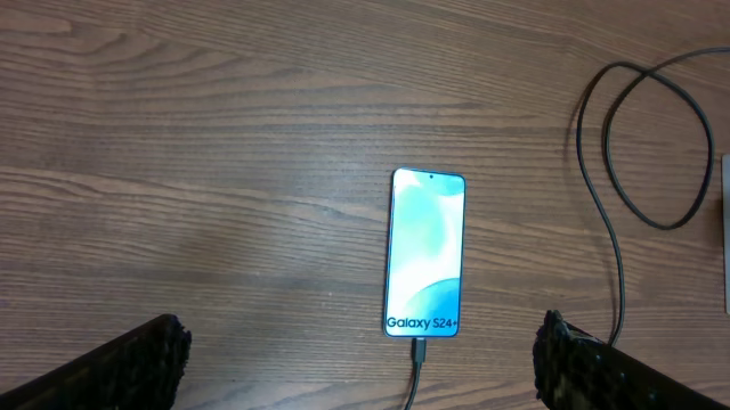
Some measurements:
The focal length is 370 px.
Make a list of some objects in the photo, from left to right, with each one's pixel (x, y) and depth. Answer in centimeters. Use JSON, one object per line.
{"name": "black cable", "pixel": [419, 345], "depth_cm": 34.6}
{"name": "blue smartphone", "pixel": [423, 286], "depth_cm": 34.9}

